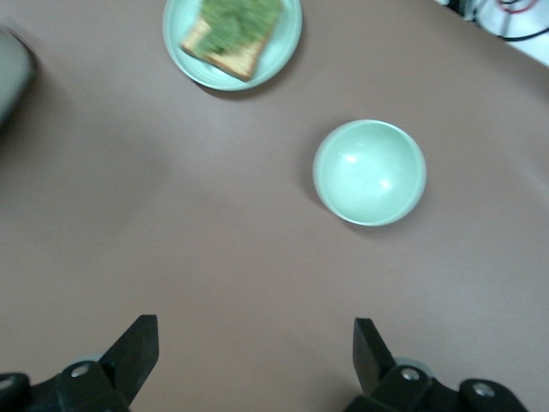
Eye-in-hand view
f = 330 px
Which is further off, point x=335, y=204 or point x=72, y=26?
Answer: Point x=72, y=26
From this vantage point, how far off is point x=467, y=93? Measure in cm.
Answer: 46.4cm
Between point x=335, y=204 and point x=213, y=118, what's the distance? Measure in cm.
Answer: 22.7cm
How much distance separates the camera from point x=213, y=118? Measure in cm.
Answer: 50.1cm
What depth does the camera see point x=322, y=64 at? Measure in cm.
Answer: 48.6cm
please estimate depth for point x=355, y=148
Measure in cm.
Answer: 46.2cm
